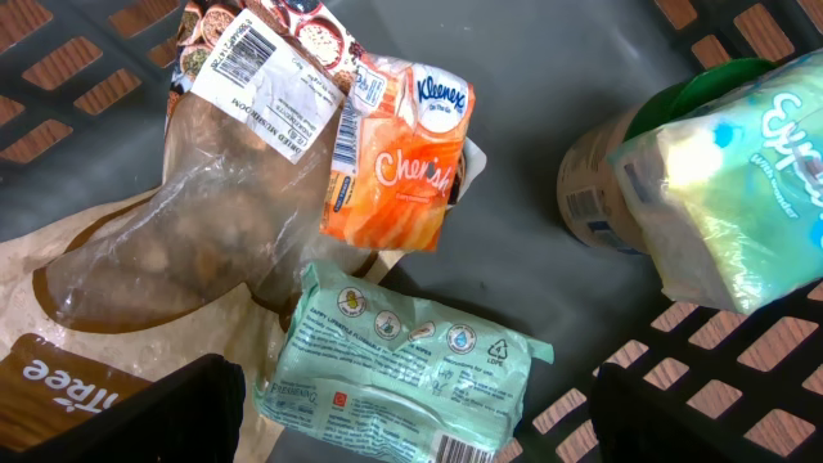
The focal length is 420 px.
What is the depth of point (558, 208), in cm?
21.6
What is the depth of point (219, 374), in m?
0.090
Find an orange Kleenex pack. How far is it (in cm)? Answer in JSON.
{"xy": [400, 162], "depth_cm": 16.0}
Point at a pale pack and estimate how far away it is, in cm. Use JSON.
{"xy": [745, 193], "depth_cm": 10.4}
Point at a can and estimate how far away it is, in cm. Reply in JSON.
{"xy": [592, 193], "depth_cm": 17.4}
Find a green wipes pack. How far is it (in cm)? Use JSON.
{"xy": [400, 367], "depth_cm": 17.9}
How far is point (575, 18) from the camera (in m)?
0.220
